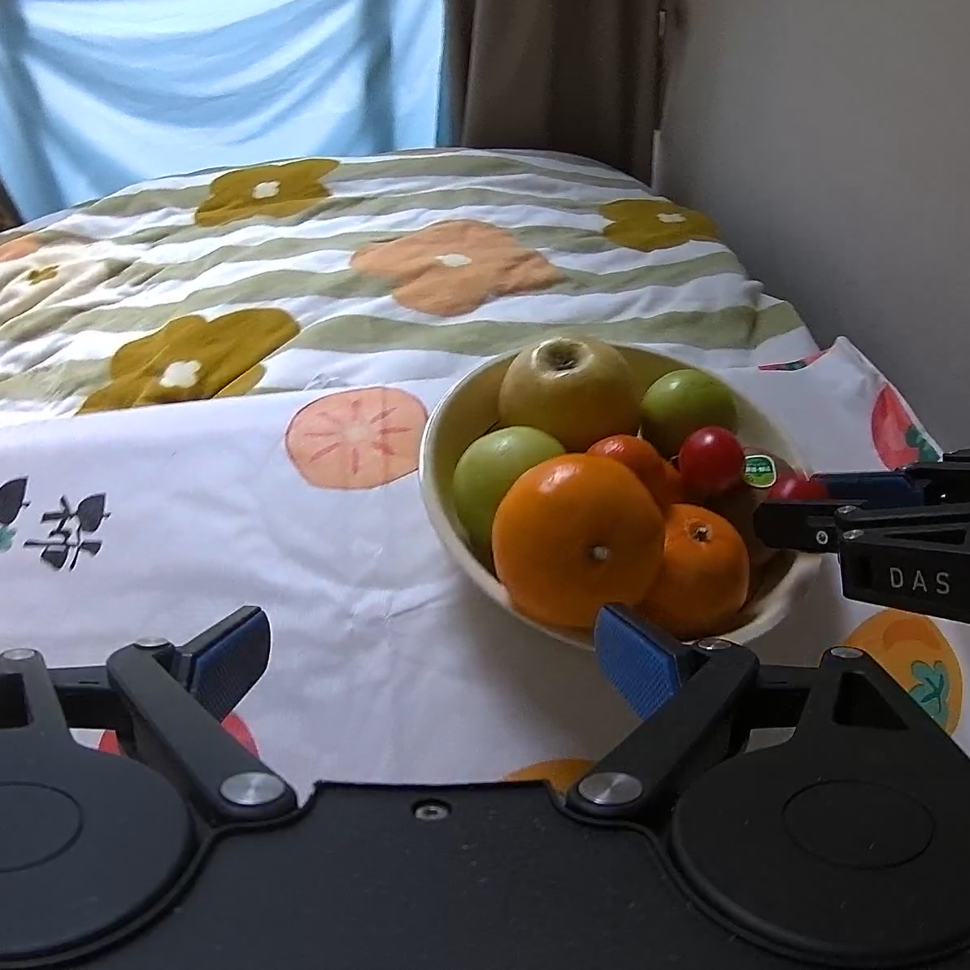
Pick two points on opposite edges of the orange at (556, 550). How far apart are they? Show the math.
Actual size ≈ 6.0 cm
Edges: (501, 581), (652, 498)
Size in pixels = √((652 - 501)² + (581 - 498)²) = 172 px
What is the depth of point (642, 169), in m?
1.307
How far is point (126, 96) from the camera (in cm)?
116.4
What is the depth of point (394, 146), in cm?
143.5
